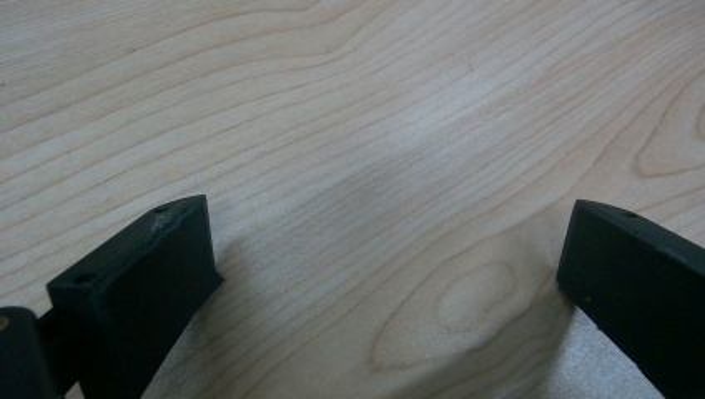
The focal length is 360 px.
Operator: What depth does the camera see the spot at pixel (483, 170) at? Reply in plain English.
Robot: Close to 108 millimetres.
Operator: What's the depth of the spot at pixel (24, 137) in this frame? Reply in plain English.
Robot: The spot at pixel (24, 137) sits about 112 millimetres away.
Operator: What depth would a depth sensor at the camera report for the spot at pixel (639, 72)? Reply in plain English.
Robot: 125 millimetres.
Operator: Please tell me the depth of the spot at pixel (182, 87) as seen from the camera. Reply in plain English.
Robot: Estimated at 121 millimetres.
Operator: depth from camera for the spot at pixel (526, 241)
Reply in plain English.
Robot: 98 millimetres, roughly.
